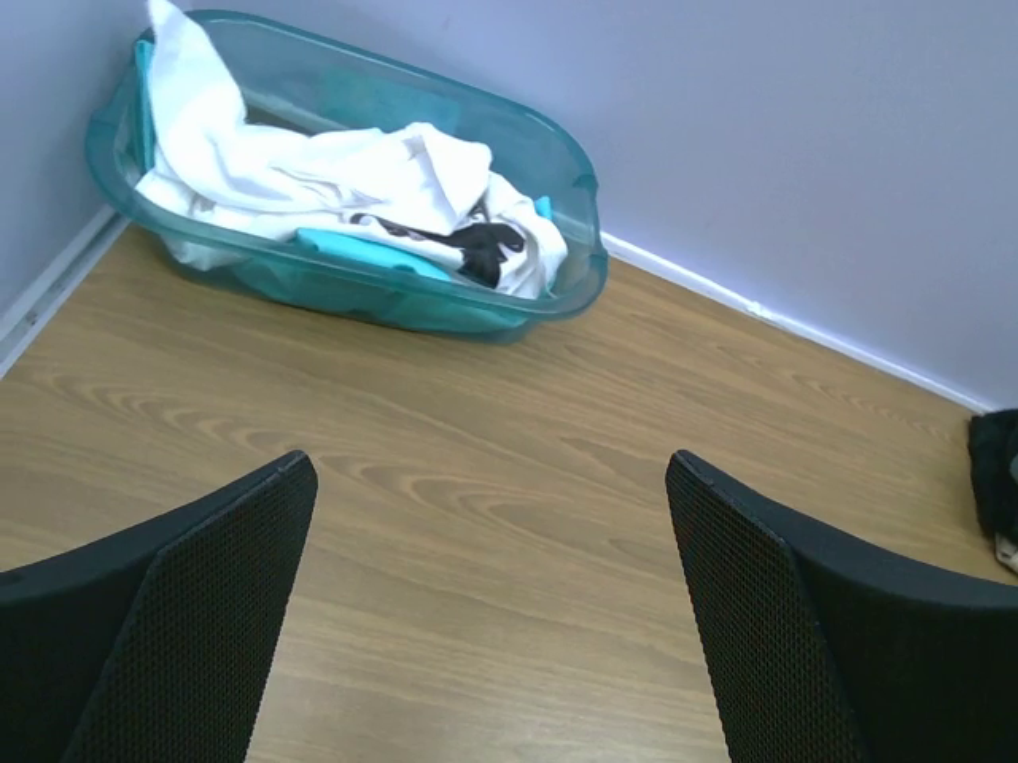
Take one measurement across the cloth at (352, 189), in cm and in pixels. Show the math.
Physical size ≈ 31.8 cm
Edge pixels: (150, 97), (550, 280)
Apparent size = √((550 - 150)² + (280 - 97)²) = 440 px
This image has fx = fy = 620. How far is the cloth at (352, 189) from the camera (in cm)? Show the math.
Distance = focal length · physical size / apparent size = 620 · 31.8 / 440 = 44.8 cm
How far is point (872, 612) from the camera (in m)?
0.065
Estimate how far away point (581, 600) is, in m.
0.428
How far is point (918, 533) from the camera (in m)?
0.588
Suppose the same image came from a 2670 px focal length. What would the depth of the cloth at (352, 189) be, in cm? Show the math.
Distance = focal length · physical size / apparent size = 2670 · 31.8 / 440 = 193.0 cm
